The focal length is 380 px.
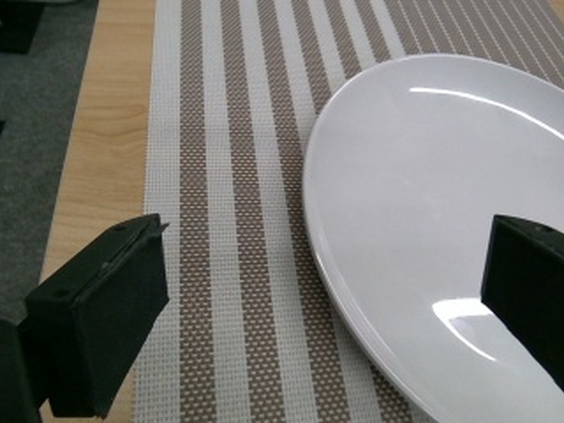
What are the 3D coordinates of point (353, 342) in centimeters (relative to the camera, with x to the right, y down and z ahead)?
(2.7, 4.9, 14.3)

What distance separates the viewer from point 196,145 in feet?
0.572

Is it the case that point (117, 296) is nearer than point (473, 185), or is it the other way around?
point (117, 296)

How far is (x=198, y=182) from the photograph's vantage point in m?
0.165

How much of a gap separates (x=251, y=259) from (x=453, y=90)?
0.483ft

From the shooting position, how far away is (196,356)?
0.132 m

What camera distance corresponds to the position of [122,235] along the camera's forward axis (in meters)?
0.083

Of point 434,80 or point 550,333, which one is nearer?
point 550,333

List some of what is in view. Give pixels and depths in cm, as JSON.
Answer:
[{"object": "white plate", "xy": [446, 203], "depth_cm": 18.2}, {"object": "striped placemat", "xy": [217, 177], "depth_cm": 16.8}]

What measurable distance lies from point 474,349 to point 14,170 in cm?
97.8

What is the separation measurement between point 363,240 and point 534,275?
0.088m

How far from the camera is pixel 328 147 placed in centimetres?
16.7

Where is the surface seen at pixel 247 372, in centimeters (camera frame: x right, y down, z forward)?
(-1.2, 5.6, 13.2)

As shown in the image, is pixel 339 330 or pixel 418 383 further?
pixel 339 330

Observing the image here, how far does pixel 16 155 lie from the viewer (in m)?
0.869

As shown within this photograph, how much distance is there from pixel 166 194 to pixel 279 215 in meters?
0.048

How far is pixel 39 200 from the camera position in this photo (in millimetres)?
827

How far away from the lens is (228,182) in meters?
0.168
